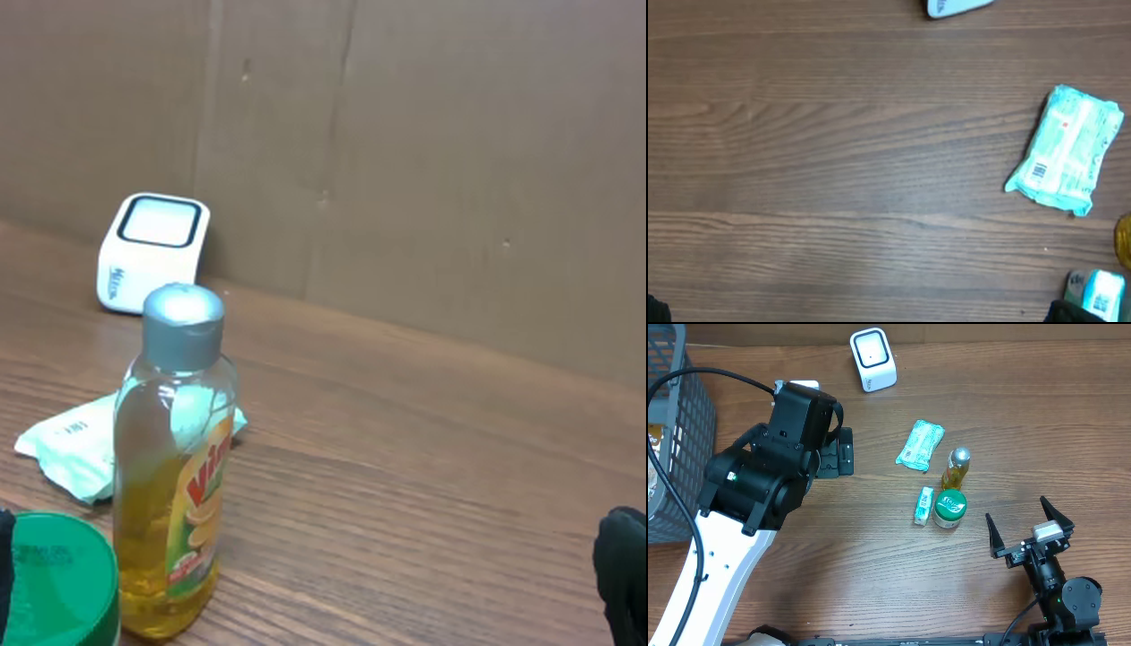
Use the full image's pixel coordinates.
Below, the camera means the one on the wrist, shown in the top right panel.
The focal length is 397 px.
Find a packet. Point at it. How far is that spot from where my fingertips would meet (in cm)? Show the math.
Where the fingertips would meet: pixel (847, 318), depth ≈ 9.5 cm
Packet: pixel (1066, 150), depth ≈ 38.8 cm
Ahead = object depth - fingertip depth = 38.8 - 9.5 = 29.3 cm
Right of the fingertips ≈ 21.3 cm
Down from the fingertips ≈ -6.1 cm
Straight-line distance = sqrt(ahead^2 + right^2 + down^2) = sqrt(29.3^2 + 21.3^2 + (-6.1)^2) = 36.7 cm
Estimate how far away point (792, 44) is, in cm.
45.7
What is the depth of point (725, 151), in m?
0.430
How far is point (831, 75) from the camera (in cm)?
44.6
